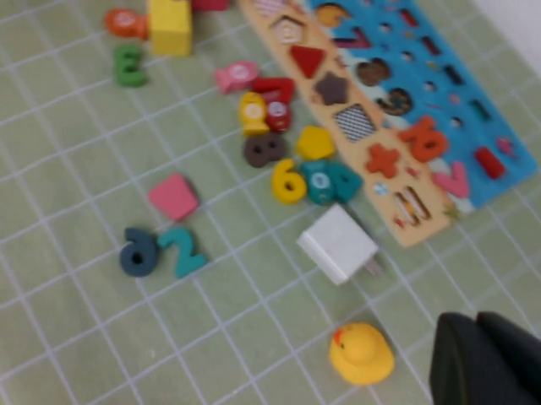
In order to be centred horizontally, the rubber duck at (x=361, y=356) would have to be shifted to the left.
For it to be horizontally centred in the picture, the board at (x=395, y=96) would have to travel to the left.
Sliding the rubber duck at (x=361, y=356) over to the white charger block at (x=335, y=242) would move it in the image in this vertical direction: up.
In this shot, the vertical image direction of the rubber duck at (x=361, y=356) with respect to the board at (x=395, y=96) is down.
